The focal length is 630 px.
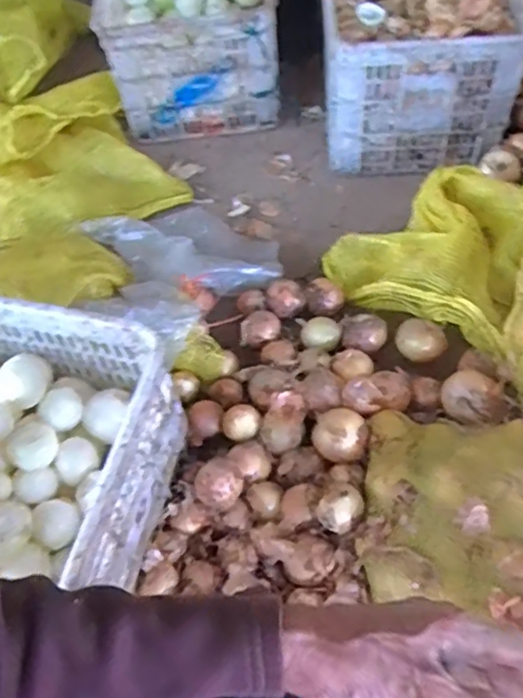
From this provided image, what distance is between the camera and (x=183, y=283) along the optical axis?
1012mm

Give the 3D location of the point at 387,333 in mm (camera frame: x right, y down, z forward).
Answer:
(207, -26, 1030)

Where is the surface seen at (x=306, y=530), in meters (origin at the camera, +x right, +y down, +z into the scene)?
(0.058, 0.237, 0.833)

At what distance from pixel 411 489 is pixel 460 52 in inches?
28.27

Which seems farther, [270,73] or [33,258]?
[270,73]

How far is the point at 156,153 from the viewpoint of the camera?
1.335 m

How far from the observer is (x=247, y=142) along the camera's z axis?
130.2 cm

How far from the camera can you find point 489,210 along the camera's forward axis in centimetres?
103.8

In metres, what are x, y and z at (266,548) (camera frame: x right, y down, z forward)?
(0.007, 0.261, 0.832)

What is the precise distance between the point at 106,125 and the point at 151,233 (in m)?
0.391

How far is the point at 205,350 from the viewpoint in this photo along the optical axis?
38.16 inches

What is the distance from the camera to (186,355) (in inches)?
38.11

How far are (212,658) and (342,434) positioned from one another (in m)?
0.558

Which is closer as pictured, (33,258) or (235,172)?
(33,258)

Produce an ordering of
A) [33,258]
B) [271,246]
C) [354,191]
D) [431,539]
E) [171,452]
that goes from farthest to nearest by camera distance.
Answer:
[354,191] > [271,246] > [33,258] > [171,452] > [431,539]

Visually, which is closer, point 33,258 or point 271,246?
point 33,258

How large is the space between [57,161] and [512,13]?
882mm

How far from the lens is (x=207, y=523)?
85.9 centimetres

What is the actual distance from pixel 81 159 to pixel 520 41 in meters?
0.828

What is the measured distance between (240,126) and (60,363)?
692 millimetres

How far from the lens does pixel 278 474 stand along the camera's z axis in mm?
903

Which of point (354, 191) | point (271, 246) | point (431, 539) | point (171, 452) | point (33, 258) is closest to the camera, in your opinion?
point (431, 539)

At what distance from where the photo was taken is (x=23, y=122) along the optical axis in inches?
48.37
